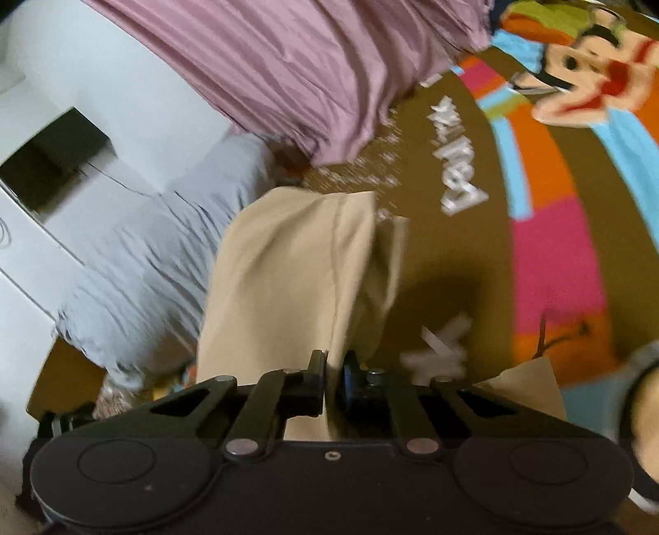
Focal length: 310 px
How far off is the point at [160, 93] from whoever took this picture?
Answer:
1163 mm.
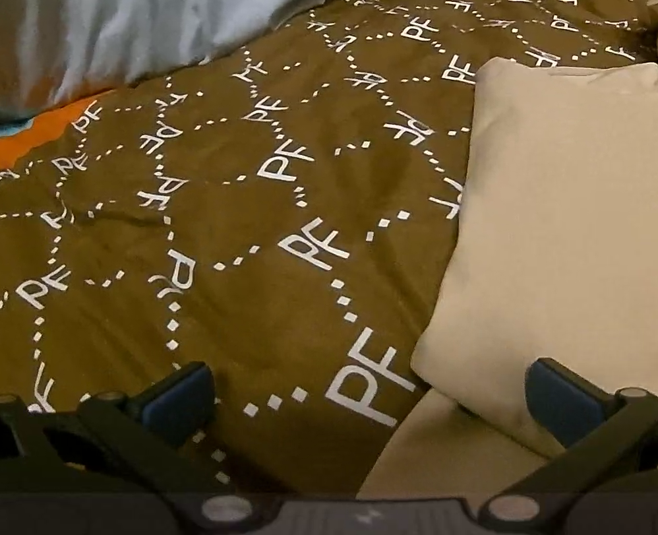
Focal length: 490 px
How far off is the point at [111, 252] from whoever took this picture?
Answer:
228 mm.
